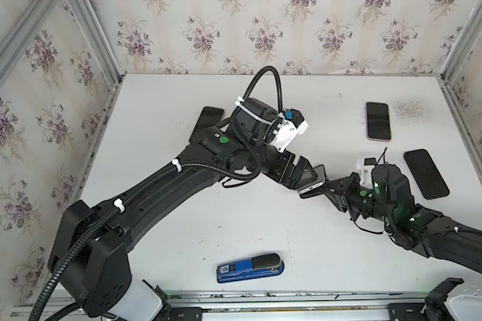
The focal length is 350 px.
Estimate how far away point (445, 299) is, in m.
0.645
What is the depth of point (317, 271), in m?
0.831
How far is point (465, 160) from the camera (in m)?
1.028
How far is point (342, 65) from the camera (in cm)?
126.3
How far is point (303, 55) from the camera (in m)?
1.236
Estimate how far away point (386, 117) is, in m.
1.123
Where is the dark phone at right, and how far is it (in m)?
(376, 113), 1.137 m
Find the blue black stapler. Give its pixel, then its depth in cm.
(262, 265), 78.1 cm
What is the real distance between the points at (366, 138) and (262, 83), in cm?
54.3
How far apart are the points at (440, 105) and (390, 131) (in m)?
0.237
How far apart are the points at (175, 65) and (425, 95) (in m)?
0.880
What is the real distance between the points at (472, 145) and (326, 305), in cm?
69.2
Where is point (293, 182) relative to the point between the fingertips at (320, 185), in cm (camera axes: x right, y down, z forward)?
-7.5, -4.4, -17.2
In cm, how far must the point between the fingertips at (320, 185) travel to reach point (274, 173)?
20.0
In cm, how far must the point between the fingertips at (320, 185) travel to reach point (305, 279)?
21.7
